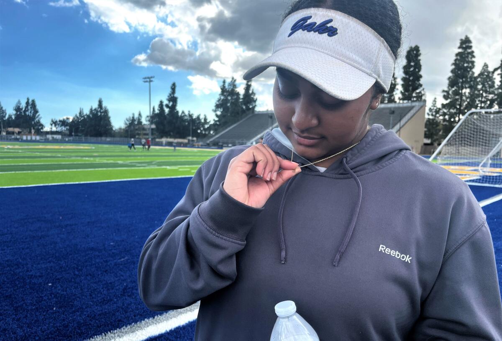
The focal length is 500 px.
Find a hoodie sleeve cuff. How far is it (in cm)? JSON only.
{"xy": [228, 215], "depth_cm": 70.5}
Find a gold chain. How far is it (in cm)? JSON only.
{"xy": [324, 158], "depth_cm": 82.3}
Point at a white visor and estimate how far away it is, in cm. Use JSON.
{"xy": [331, 53], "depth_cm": 75.5}
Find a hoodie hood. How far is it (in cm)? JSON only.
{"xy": [340, 168], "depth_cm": 81.0}
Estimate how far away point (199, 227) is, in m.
0.711
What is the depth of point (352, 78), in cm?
74.1
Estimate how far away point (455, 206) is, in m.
0.739
